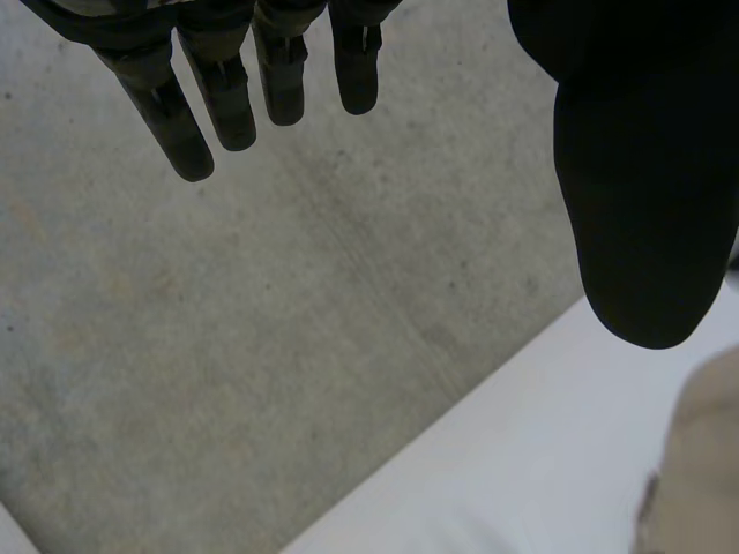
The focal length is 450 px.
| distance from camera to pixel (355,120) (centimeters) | 72.1 |
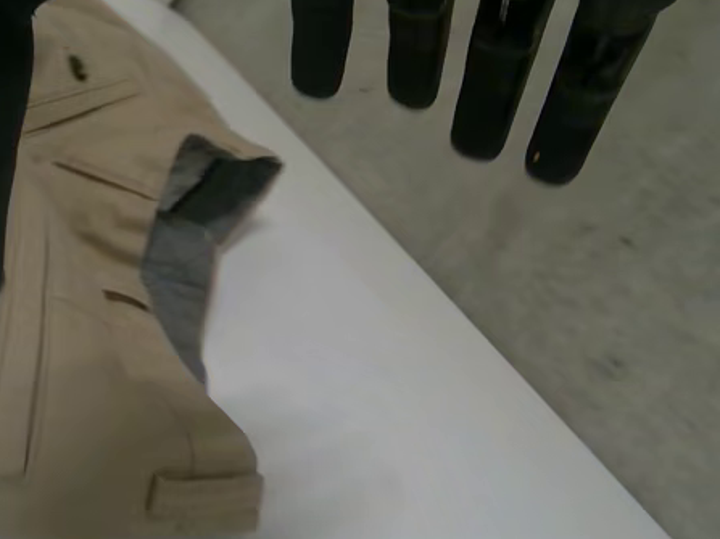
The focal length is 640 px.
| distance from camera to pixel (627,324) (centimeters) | 63.3 |
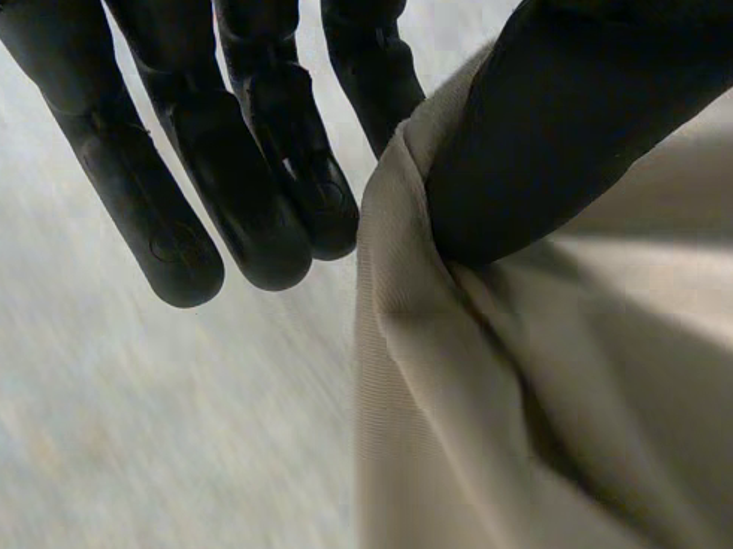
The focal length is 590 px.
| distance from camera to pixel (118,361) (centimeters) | 65.9 |
